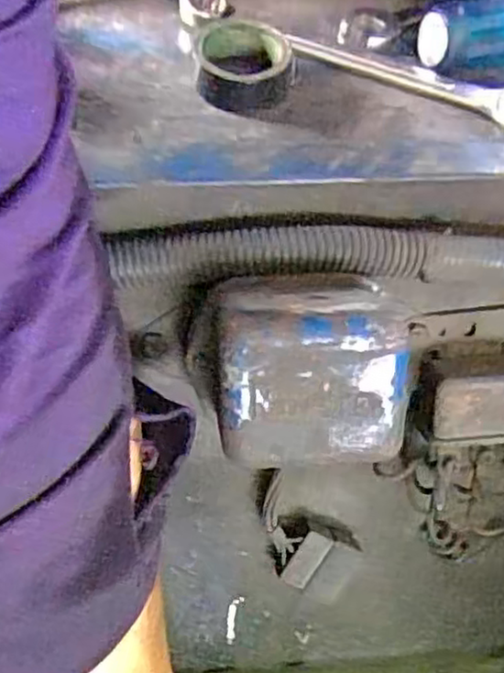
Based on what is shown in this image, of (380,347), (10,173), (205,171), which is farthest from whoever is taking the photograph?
(205,171)

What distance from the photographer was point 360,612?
13.06 inches

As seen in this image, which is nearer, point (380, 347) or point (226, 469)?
point (380, 347)

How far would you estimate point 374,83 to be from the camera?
12.09 inches

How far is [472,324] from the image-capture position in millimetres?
304

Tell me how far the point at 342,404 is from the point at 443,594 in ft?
0.541

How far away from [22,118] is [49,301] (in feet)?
0.167

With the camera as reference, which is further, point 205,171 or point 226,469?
point 226,469

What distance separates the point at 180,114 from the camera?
0.293 meters

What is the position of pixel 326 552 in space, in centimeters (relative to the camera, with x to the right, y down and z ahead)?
(3.4, 9.8, 30.5)

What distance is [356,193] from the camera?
0.271 metres

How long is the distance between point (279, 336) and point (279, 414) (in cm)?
2.7

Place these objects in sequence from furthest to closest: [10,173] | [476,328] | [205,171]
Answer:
[476,328] → [205,171] → [10,173]

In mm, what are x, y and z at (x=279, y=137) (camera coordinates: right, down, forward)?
(11, -79, 282)

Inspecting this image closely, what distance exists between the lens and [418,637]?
0.342 metres

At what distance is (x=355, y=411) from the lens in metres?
0.227

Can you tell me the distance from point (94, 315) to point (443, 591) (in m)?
0.226

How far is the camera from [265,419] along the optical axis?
0.741 ft

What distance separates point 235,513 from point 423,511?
90 millimetres

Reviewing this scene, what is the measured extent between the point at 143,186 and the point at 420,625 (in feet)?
0.822

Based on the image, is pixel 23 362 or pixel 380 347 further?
pixel 380 347

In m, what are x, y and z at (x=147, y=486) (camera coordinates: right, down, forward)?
(-0.036, 0.052, 0.234)

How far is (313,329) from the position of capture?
0.722 ft
